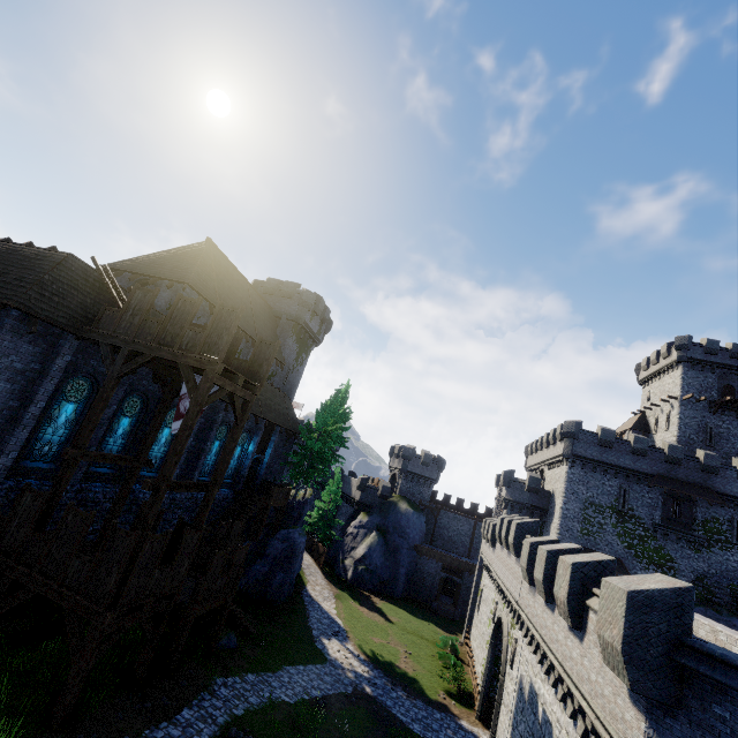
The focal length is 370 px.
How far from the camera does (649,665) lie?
7.43 m

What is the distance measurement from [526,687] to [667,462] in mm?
30709

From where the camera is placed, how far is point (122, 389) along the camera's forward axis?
677 inches

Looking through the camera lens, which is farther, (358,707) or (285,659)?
(285,659)

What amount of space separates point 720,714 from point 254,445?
2782 cm

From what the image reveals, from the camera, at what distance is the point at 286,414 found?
35375mm

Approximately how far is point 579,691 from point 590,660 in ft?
3.92

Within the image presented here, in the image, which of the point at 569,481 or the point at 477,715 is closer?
the point at 477,715

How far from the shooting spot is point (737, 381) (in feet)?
141

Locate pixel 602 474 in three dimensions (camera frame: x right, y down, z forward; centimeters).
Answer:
(2373, 1072, 3750)

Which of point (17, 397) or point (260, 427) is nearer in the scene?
point (17, 397)

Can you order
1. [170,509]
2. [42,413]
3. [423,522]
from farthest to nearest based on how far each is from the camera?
[423,522] > [170,509] > [42,413]

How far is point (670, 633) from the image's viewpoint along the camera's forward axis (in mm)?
7527

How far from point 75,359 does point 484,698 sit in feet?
98.4

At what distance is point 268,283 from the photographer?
3988 cm

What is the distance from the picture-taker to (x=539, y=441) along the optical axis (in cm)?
4988

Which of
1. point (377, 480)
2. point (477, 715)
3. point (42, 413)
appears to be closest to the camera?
point (42, 413)

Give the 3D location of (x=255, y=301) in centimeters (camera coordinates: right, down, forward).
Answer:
(-1070, -635, 3475)

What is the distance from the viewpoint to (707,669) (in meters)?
6.96

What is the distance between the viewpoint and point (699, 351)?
44312 millimetres

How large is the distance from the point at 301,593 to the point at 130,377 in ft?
89.8

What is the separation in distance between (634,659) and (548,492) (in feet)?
126

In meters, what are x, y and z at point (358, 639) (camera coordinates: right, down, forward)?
(-0.86, 21.23, 28.97)
